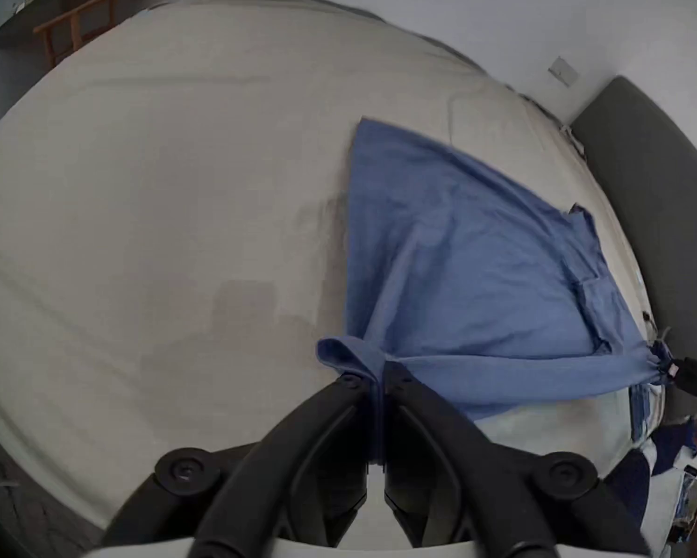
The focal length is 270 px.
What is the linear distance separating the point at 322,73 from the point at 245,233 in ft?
1.264

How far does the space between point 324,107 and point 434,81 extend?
1.388 ft

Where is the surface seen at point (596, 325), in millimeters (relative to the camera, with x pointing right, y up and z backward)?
(431, -98, -325)

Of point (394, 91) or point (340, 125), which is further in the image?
point (394, 91)

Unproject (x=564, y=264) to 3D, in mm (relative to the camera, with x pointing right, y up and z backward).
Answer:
(382, 16, -368)

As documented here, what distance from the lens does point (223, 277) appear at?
22.5cm

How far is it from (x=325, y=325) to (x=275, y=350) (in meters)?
0.049

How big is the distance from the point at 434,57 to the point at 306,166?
811 millimetres

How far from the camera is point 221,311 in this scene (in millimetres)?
214

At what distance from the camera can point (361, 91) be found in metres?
0.414

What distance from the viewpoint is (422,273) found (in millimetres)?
268

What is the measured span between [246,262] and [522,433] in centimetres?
36.1

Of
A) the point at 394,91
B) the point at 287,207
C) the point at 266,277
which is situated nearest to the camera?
the point at 266,277

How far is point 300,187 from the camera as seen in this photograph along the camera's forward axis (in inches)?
11.25

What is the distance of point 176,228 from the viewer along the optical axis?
22.7 centimetres

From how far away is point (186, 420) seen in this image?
17.2 cm

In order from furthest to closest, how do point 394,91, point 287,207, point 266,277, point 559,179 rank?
point 559,179
point 394,91
point 287,207
point 266,277

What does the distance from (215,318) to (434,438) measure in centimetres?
20.0

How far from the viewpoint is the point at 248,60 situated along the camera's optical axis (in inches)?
14.50

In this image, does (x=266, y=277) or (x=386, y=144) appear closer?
(x=266, y=277)

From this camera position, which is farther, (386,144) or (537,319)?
(386,144)

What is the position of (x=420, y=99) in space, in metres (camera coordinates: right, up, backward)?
(0.149, 0.388, -0.471)

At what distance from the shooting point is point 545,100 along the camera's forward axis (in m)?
0.884
